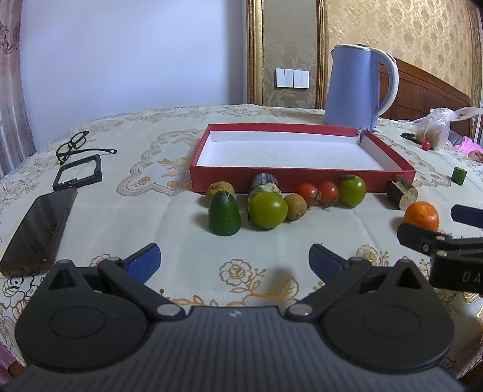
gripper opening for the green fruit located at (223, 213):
1 inch
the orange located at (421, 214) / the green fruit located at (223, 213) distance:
8 inches
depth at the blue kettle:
19 inches
